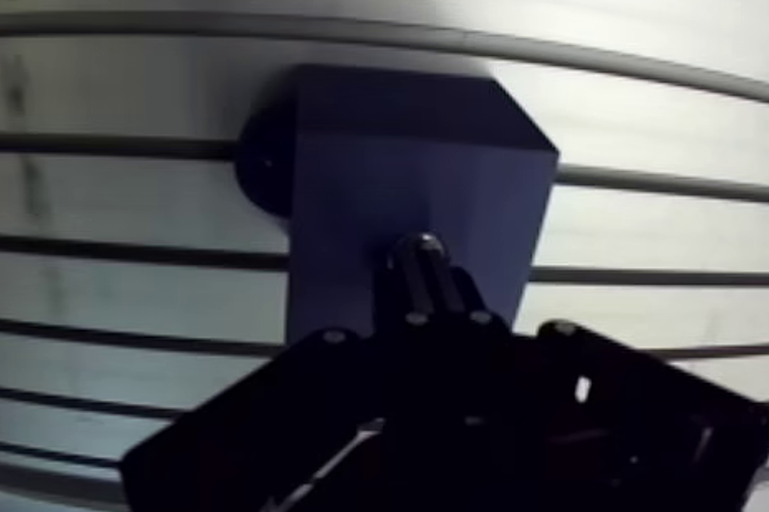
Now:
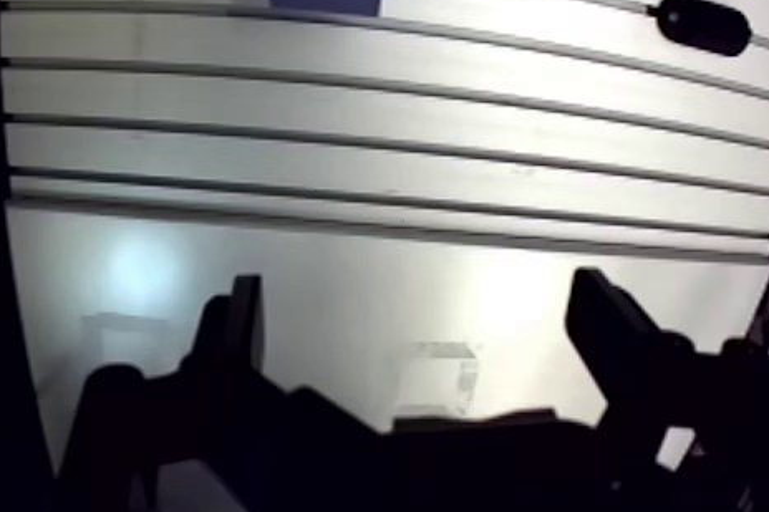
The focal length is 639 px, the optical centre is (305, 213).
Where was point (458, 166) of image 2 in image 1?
hidden
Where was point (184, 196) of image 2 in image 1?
hidden
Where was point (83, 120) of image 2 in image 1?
[2, 387]
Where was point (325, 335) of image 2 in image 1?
out of view
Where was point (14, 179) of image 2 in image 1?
out of view
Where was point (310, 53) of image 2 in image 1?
hidden
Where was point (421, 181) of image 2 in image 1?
hidden
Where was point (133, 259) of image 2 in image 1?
out of view
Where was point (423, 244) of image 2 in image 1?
out of view
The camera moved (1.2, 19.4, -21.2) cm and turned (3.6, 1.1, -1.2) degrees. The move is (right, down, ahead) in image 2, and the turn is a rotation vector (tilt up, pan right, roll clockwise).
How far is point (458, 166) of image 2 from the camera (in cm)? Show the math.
In image 1: hidden, so can't triangulate
Depth by eye ≈ 53.4 cm
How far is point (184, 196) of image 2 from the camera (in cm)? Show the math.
In image 1: hidden, so can't triangulate
Depth by eye ≈ 54.7 cm
